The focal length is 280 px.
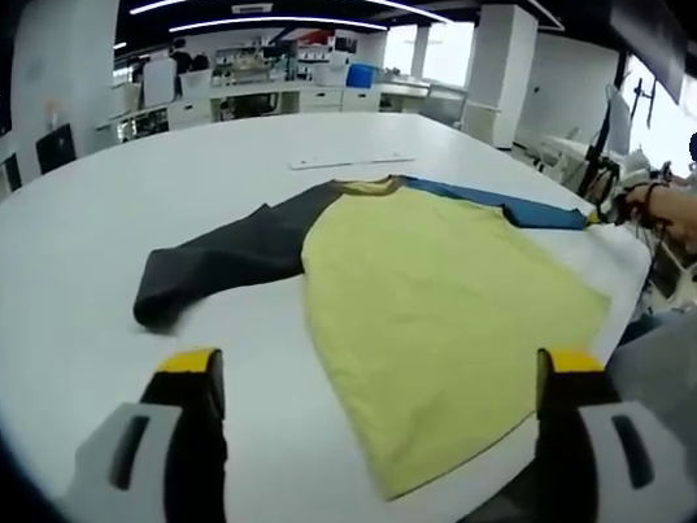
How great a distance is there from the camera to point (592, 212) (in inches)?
15.26

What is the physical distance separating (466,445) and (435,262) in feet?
0.712

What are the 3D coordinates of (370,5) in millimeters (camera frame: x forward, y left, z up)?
(4365, -324, 6057)

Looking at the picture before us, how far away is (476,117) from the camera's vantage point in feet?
10.549

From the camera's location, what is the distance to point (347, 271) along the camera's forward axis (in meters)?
0.298

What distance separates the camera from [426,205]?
0.429m

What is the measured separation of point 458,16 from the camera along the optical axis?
148.33 inches

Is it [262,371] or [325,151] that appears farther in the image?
[325,151]

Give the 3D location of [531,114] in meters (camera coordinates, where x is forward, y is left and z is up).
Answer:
(3.857, -3.520, 2.812)

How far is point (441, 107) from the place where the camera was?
243.0cm

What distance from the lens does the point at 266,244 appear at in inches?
12.82

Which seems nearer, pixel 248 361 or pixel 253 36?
pixel 248 361

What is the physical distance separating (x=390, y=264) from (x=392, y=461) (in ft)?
0.702

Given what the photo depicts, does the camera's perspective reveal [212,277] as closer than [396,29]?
Yes

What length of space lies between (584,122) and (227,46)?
7.878 m

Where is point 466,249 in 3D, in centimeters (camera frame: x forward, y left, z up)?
(34.6, -15.9, 1.4)

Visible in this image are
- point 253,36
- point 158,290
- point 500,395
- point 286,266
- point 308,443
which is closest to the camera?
point 308,443

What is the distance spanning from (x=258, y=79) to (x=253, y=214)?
3549 mm

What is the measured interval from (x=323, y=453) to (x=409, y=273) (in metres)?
0.212

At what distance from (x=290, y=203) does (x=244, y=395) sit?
0.299m

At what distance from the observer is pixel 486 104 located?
3.574m

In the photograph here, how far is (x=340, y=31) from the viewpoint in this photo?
17.906 feet

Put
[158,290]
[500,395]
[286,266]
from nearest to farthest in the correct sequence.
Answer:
1. [500,395]
2. [158,290]
3. [286,266]
